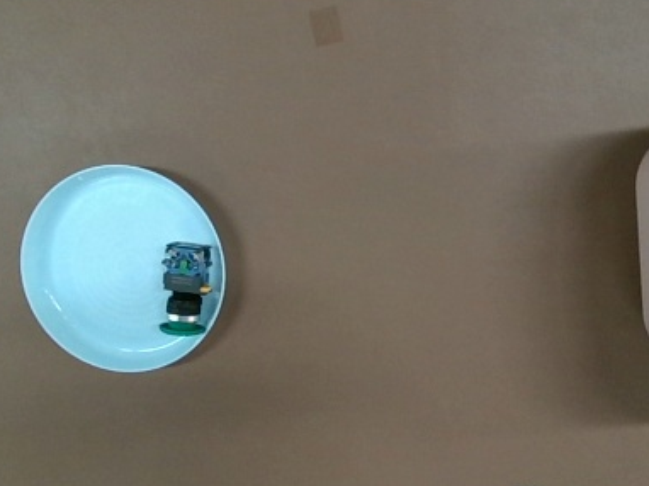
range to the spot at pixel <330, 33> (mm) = 552
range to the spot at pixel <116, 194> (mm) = 591
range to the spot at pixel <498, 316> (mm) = 567
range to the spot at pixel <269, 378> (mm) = 601
